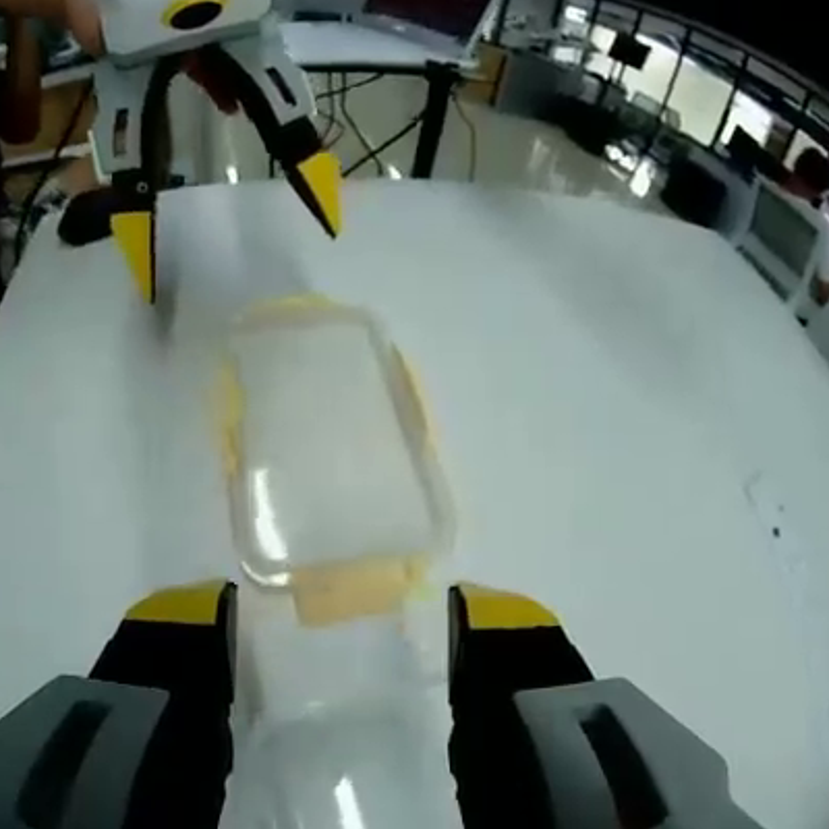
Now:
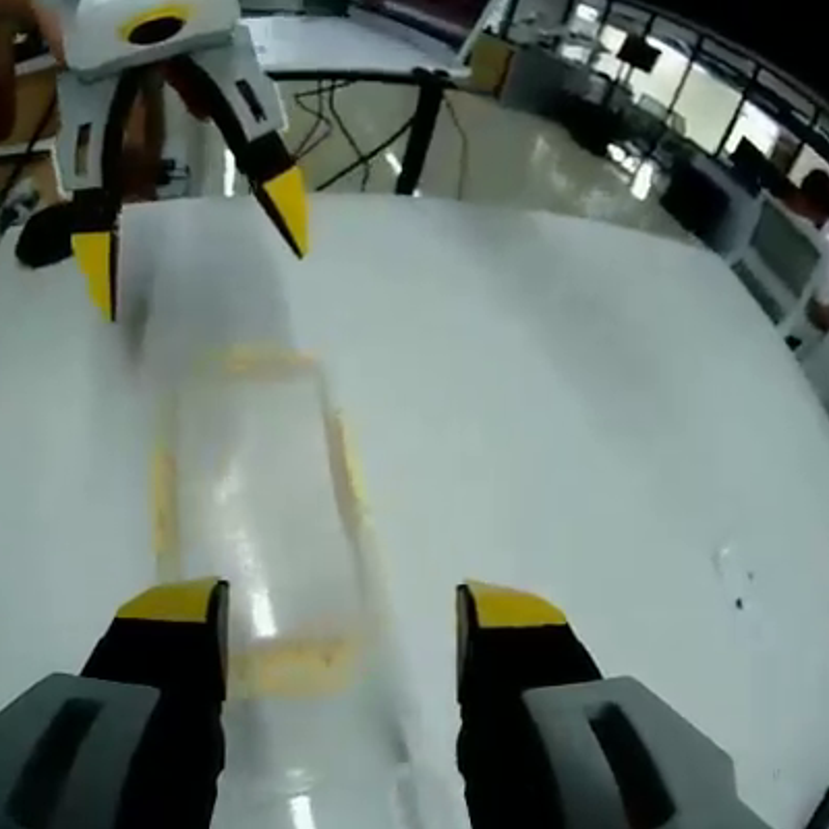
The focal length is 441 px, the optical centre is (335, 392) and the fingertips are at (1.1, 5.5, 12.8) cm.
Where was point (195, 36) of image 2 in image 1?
[230, 24]
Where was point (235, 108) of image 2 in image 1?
[266, 94]
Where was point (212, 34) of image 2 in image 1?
[244, 23]
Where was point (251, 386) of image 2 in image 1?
[305, 332]
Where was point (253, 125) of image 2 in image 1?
[285, 110]
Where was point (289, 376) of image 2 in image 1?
[341, 321]
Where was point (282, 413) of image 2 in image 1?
[339, 354]
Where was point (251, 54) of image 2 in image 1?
[279, 44]
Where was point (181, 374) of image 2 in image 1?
[227, 336]
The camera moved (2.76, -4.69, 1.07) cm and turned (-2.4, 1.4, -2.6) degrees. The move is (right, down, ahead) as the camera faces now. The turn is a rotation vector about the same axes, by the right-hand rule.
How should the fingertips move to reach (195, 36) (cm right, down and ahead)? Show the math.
In image 1: (230, 24)
Lens distortion: too large to triangulate
Depth by eye ≈ 14.0 cm
Right of the camera ≈ -6.2 cm
Down from the camera ≈ -15.9 cm
Offset = (right, down, depth) - fingertips = (-6.2, -15.9, 14.0) - (1.1, 5.5, 12.8) = (-7.3, -21.4, 1.2) cm
Would closing now pinch that exact spot? no
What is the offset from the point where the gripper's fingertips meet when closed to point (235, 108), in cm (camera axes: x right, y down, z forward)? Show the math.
In image 1: (266, 94)
Lens distortion: too large to triangulate
Depth by eye ≈ 17.6 cm
Right of the camera ≈ -4.9 cm
Down from the camera ≈ -13.7 cm
Offset = (right, down, depth) - fingertips = (-4.9, -13.7, 17.6) - (1.1, 5.5, 12.8) = (-6.0, -19.2, 4.8) cm
Would closing now pinch that exact spot? no
